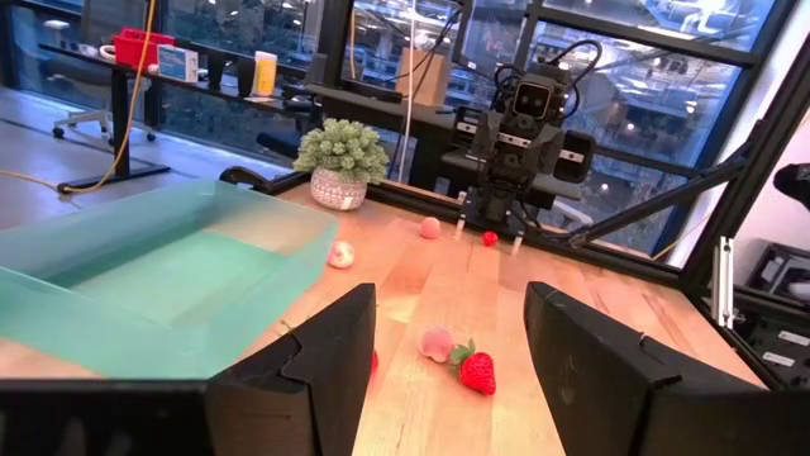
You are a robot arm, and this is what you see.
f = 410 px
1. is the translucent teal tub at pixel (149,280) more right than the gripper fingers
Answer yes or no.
No
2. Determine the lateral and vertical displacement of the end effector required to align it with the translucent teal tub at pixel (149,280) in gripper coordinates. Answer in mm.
The alignment correction needed for the translucent teal tub at pixel (149,280) in the tool frame is 260 mm to the left and 122 mm down.
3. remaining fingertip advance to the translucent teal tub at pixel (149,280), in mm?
The translucent teal tub at pixel (149,280) is 255 mm ahead.
